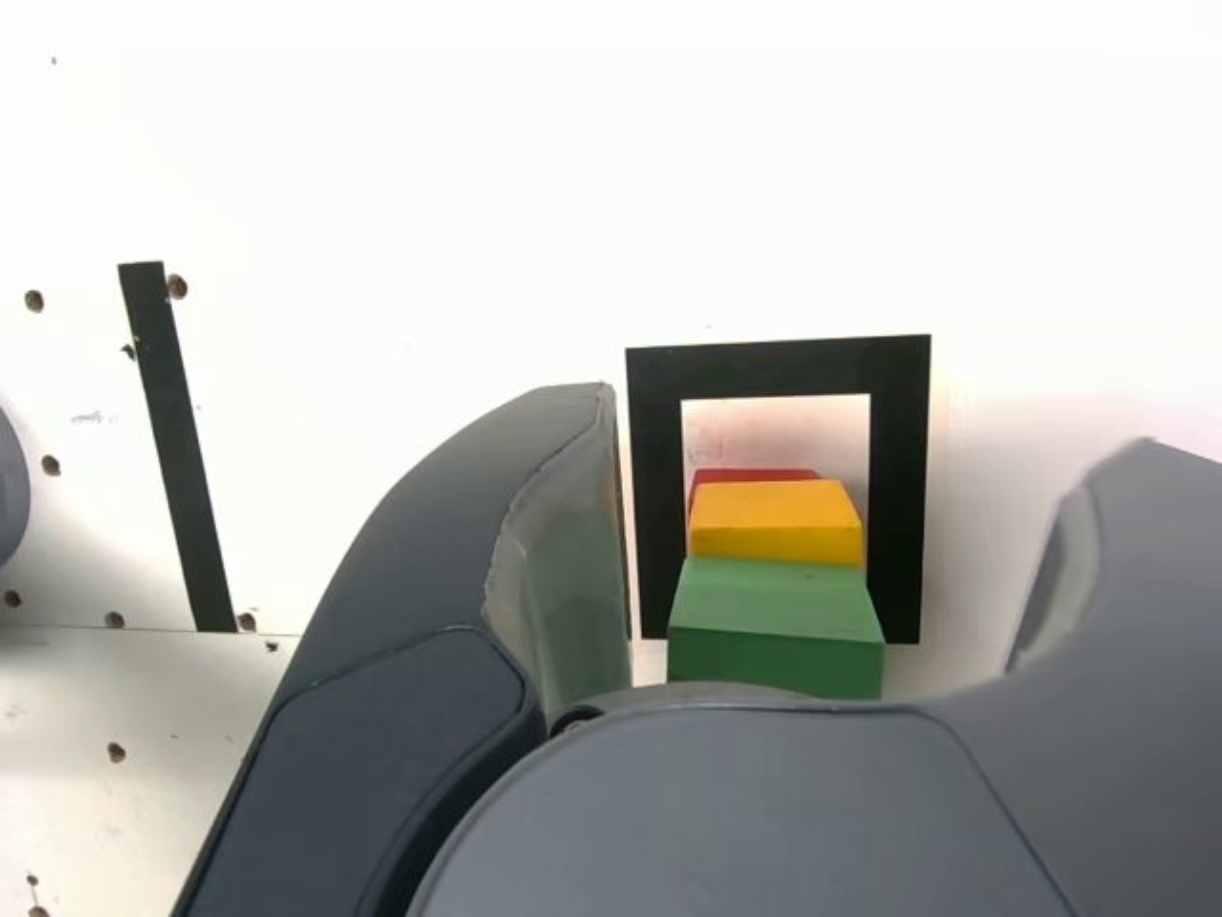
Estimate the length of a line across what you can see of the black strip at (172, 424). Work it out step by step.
True size ≈ 14.9 cm
Edges: (139, 263), (216, 632)
Apparent size = √((216 - 139)² + (632 - 263)²) = 377 px
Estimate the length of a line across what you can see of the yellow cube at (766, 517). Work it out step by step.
True size ≈ 4.0 cm
Edges: (692, 513), (860, 524)
Apparent size = √((860 - 692)² + (524 - 513)²) = 168 px
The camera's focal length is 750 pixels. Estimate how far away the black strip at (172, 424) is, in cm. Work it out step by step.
Depth = focal length × true size / apparent size = 750 × 14.9 / 377 = 29.6 cm
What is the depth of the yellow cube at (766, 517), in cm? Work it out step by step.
Depth = focal length × true size / apparent size = 750 × 4.0 / 168 = 17.9 cm
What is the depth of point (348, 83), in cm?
24.6
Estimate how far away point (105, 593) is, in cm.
31.5
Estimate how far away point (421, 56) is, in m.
0.24
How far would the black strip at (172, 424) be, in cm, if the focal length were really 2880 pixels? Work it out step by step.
Depth = focal length × true size / apparent size = 2880 × 14.9 / 377 = 113.8 cm
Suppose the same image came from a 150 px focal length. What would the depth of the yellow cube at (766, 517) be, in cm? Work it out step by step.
Depth = focal length × true size / apparent size = 150 × 4.0 / 168 = 3.6 cm
